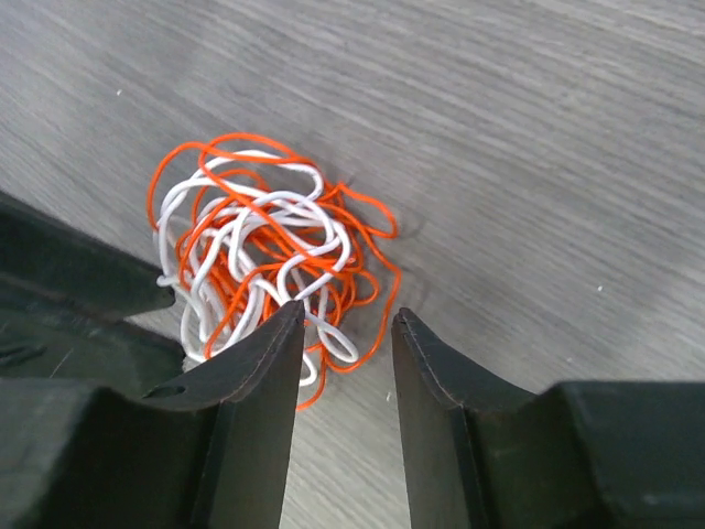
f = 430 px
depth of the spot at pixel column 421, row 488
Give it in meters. 0.088
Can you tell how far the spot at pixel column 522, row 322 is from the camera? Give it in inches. 5.9
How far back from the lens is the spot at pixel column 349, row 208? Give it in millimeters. 173
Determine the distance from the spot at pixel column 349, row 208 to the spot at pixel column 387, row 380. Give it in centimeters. 6.9
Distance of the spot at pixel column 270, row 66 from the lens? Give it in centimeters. 18.6
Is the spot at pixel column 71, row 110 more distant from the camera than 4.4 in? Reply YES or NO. YES.
